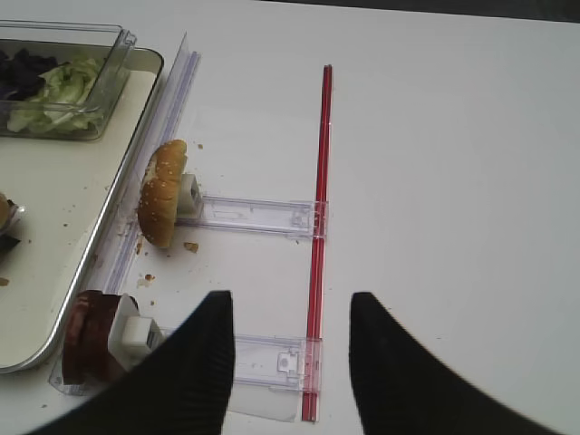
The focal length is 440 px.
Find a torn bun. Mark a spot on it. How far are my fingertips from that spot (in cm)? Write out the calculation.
Where the fingertips would meet: at (291, 326), depth ~ 11.9 cm
Torn bun: at (161, 180), depth ~ 33.4 cm
Ahead = object depth - fingertip depth = 33.4 - 11.9 = 21.5 cm
Right of the fingertips ~ -9.8 cm
Down from the fingertips ~ -5.0 cm
Total distance = sqrt(ahead**2 + right**2 + down**2) = sqrt(21.5**2 + (-9.8)**2 + (-5.0)**2) = 24.2 cm
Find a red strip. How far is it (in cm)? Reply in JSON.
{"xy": [314, 299], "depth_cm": 36.2}
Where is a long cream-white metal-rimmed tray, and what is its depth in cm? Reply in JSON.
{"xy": [67, 181], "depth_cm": 42.2}
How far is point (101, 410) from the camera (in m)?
0.068
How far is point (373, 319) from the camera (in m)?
0.099
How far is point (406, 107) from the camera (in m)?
0.506
